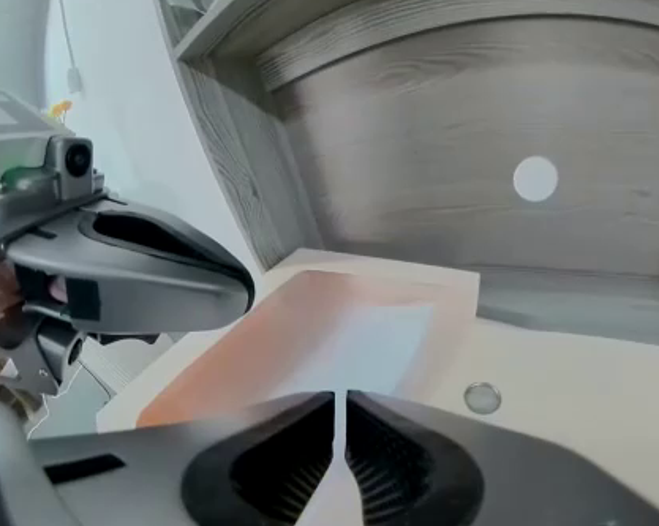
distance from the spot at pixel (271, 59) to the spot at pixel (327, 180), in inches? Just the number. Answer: 7.3
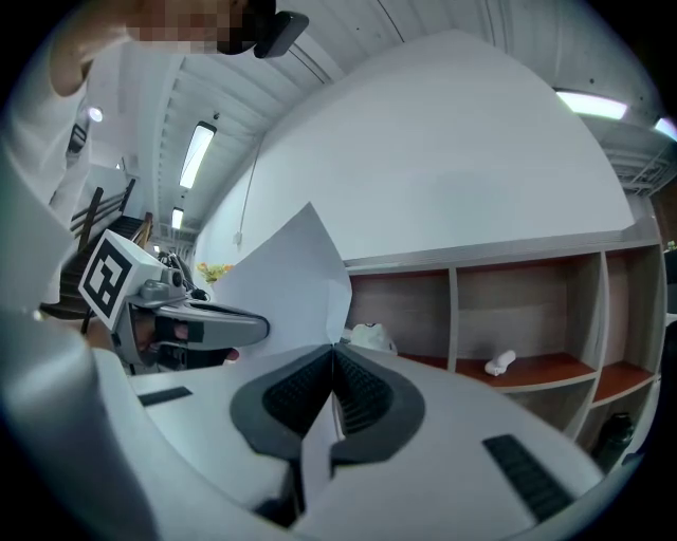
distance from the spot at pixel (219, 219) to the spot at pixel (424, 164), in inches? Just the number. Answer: 92.8
